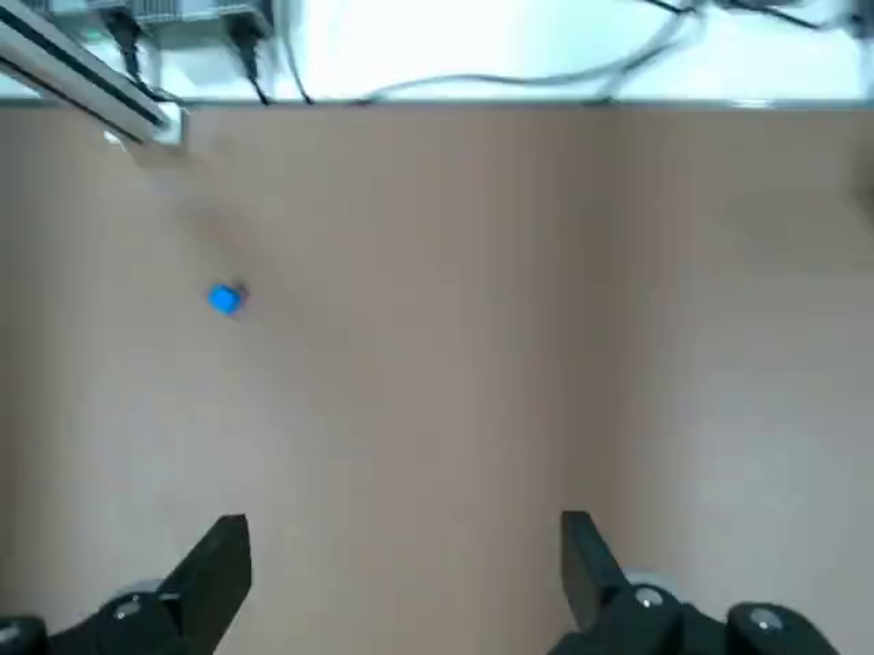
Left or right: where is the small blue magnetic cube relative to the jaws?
left
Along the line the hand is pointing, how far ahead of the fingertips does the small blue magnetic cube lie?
14.6 inches
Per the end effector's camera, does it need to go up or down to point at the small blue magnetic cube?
up
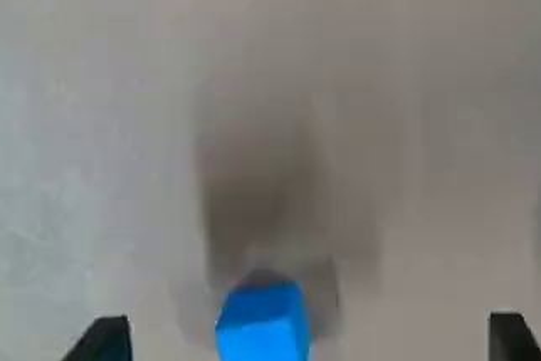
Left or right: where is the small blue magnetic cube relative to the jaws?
left
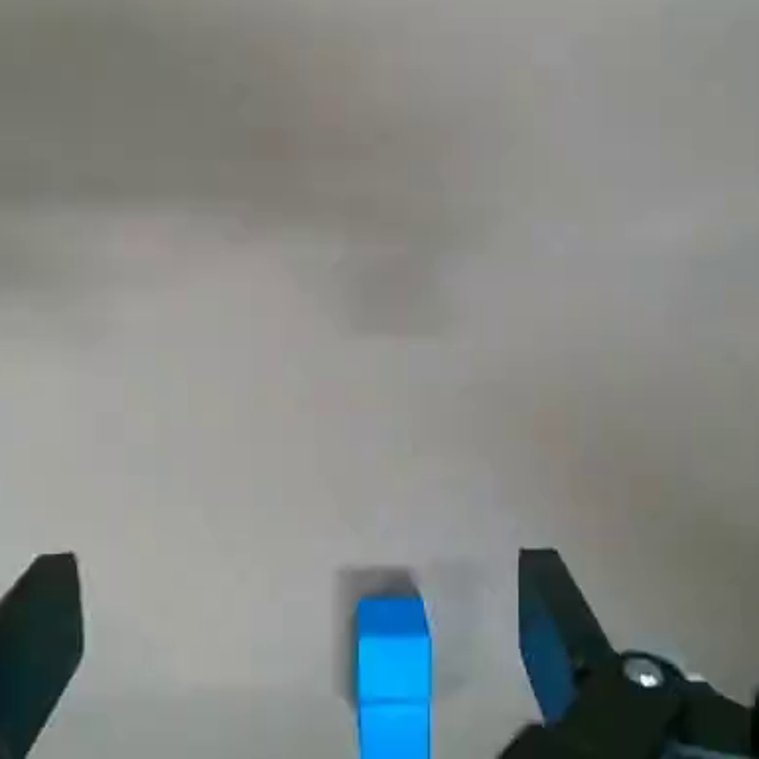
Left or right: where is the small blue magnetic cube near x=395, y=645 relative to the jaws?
right
